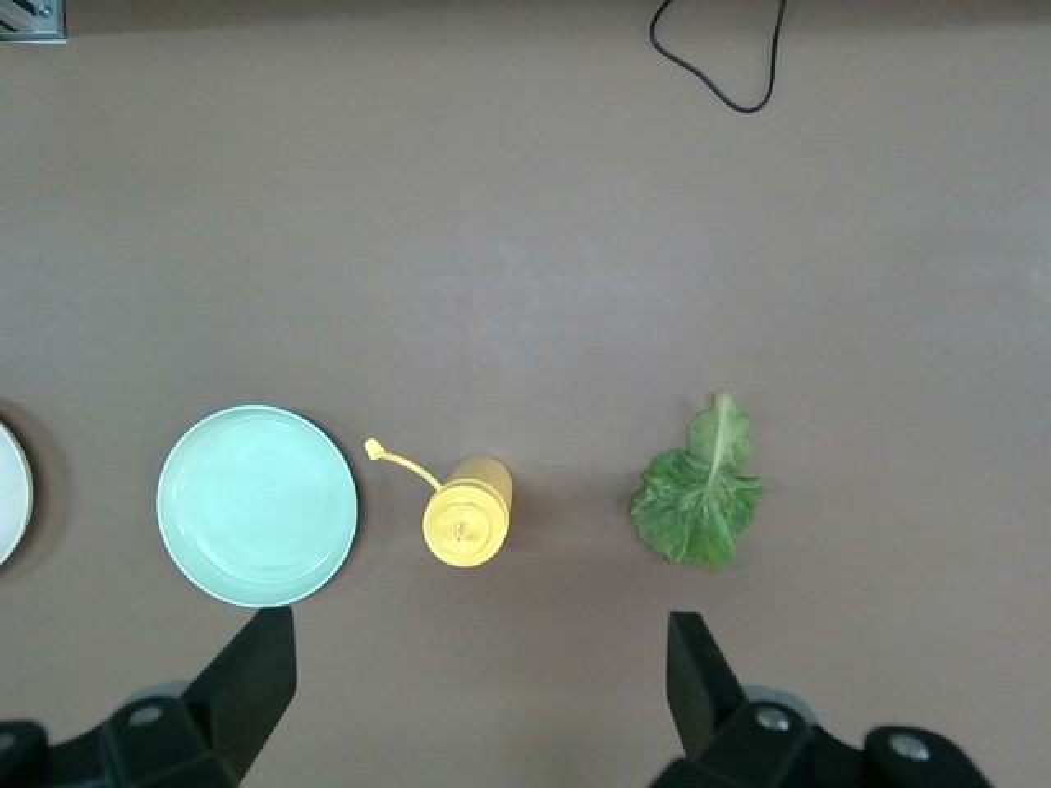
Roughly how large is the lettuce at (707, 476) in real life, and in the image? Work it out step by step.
Actual size: about 16.0 cm
Opposite edges: (666, 556), (743, 409)
Size in pixels = sqrt((743 - 666)^2 + (556 - 409)^2) = 166 px
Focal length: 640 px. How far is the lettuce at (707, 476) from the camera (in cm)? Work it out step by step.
Depth = focal length * actual size / size in pixels = 640 * 16.0 / 166 = 61.7 cm
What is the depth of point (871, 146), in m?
0.61
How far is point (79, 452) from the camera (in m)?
0.64
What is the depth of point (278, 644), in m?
0.14
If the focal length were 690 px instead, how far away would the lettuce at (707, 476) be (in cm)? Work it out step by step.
Depth = focal length * actual size / size in pixels = 690 * 16.0 / 166 = 66.5 cm
